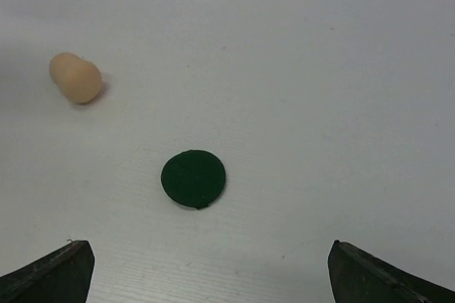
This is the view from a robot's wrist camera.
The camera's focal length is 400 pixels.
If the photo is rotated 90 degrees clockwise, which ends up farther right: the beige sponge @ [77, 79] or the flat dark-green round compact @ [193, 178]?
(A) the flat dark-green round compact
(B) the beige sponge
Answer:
B
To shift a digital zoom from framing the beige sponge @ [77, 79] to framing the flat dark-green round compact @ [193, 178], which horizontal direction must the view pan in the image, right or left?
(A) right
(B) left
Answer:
A
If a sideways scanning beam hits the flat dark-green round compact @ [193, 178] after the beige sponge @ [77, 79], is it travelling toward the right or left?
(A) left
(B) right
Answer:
B
